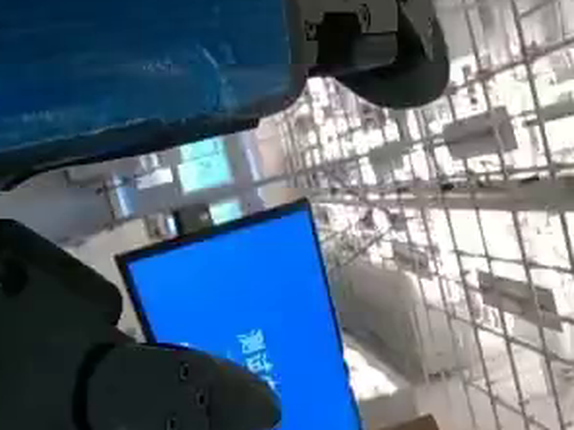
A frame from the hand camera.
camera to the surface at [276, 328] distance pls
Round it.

155 centimeters

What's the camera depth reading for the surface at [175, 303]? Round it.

146 centimeters

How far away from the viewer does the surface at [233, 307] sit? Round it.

151 centimeters

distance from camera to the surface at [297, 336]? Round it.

157 centimeters

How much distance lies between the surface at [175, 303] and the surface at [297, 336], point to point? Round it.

27 centimeters

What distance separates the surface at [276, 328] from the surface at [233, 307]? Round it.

11 centimeters

